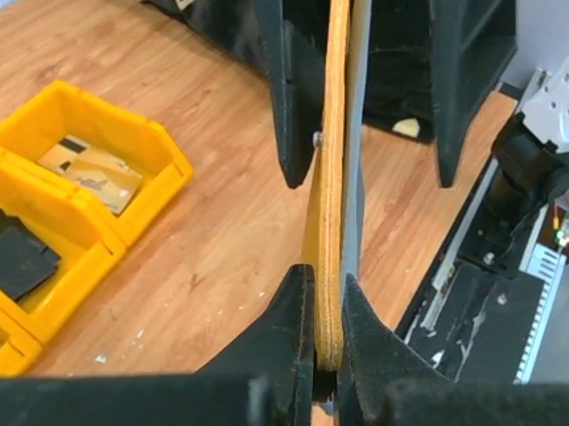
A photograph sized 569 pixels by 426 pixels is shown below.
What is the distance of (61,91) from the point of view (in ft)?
2.128

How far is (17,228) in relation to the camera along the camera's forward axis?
1.996 feet

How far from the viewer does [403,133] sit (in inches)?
29.61

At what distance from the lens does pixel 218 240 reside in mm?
635

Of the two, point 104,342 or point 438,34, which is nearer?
point 438,34

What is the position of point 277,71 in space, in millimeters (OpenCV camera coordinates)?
(-2, -41, 167)

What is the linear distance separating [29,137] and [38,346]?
248 millimetres

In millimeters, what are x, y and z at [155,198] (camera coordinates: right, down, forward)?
(-135, -16, 616)

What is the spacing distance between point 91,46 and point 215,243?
373 millimetres

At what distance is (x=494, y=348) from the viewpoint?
0.577 meters

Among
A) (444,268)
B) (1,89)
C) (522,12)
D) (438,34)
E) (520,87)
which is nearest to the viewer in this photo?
(438,34)

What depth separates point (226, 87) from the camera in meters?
0.786

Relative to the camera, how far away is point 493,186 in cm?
67.3

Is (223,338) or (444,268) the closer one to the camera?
(223,338)

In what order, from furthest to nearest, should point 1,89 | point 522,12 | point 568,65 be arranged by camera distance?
point 522,12 → point 1,89 → point 568,65

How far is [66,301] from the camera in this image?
53.8 centimetres

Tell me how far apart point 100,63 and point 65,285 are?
0.372 m

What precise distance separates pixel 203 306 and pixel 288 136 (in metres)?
0.444

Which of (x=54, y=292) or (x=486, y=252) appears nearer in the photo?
(x=54, y=292)

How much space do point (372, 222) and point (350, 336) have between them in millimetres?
577

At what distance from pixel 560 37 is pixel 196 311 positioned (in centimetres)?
66.6

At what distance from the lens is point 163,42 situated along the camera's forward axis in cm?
83.2

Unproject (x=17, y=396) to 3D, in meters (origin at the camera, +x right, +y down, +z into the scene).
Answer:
(-0.016, 0.011, 0.035)
